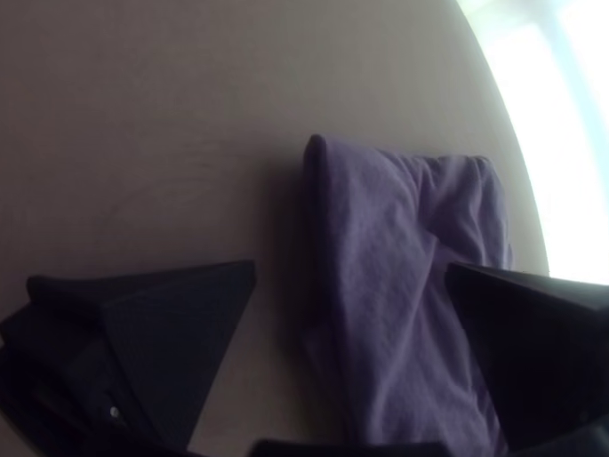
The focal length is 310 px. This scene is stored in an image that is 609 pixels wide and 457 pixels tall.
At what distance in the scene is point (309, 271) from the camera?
0.483 ft

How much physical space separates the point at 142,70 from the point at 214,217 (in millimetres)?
77

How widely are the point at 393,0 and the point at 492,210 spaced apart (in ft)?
0.819

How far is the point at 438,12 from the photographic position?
327 millimetres

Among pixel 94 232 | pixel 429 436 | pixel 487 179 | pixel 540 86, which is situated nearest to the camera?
pixel 94 232

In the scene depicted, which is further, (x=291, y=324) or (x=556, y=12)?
(x=556, y=12)

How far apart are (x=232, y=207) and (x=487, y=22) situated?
71.1 centimetres

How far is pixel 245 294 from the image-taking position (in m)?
0.109

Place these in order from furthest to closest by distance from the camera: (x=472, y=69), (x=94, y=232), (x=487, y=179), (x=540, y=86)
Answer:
(x=540, y=86), (x=472, y=69), (x=487, y=179), (x=94, y=232)

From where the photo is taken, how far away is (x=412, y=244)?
0.457 ft

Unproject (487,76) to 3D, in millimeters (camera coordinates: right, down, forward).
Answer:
(288, -239, 379)

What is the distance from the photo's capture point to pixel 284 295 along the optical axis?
0.138 metres

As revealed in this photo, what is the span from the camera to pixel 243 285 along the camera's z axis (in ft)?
0.340

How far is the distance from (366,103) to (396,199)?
8.8 cm

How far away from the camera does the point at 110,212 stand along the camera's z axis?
0.103m

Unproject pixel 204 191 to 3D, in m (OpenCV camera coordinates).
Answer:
(-0.043, -0.015, 0.126)

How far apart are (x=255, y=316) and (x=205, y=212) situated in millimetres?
48

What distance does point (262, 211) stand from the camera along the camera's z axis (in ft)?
0.457

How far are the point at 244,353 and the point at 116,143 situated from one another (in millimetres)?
102

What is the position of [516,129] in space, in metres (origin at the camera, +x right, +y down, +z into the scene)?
(0.420, -0.192, 0.481)

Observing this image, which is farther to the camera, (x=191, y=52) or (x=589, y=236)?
(x=589, y=236)

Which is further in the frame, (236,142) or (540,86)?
(540,86)

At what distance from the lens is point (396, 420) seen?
11.7cm
